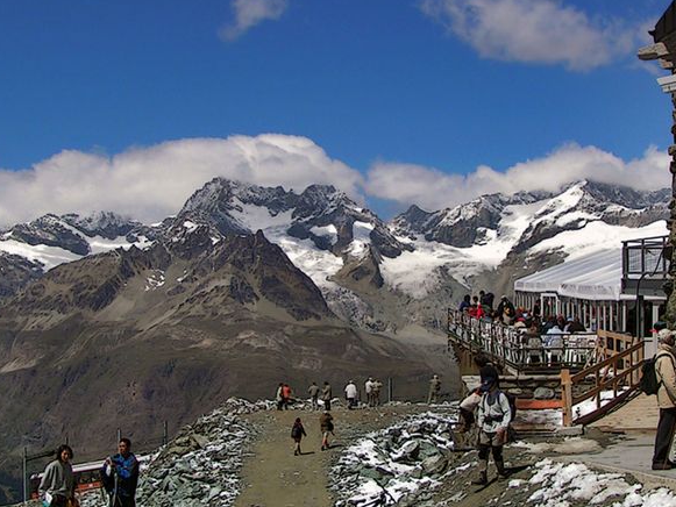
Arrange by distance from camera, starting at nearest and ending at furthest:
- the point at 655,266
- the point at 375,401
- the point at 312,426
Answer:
1. the point at 655,266
2. the point at 312,426
3. the point at 375,401

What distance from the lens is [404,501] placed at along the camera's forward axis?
18.0 metres

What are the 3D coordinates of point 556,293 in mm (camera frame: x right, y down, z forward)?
(8073, 1481, 38236)

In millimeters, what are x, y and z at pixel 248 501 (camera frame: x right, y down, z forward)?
(-2188, 6077, 25574)

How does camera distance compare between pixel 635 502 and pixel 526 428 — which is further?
pixel 526 428

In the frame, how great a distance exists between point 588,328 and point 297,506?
1420 centimetres

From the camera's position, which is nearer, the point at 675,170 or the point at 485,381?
the point at 485,381

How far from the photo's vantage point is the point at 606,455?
16.6 metres

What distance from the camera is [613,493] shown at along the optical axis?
493 inches

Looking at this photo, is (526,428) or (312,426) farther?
(312,426)

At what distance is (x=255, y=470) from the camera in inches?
1163

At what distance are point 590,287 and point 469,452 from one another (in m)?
14.7

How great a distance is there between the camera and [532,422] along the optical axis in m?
21.3

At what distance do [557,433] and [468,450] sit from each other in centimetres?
185

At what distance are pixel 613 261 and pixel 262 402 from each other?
67.5 feet

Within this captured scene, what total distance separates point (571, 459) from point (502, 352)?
48.7 feet

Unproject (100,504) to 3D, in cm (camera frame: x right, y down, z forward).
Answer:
(-638, 675, 2829)

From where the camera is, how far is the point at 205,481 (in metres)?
28.3

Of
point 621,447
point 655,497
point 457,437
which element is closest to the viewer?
point 655,497

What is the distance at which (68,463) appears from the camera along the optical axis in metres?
16.7

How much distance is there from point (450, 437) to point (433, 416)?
6557mm

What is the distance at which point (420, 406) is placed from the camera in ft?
149

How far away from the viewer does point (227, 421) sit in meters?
39.7
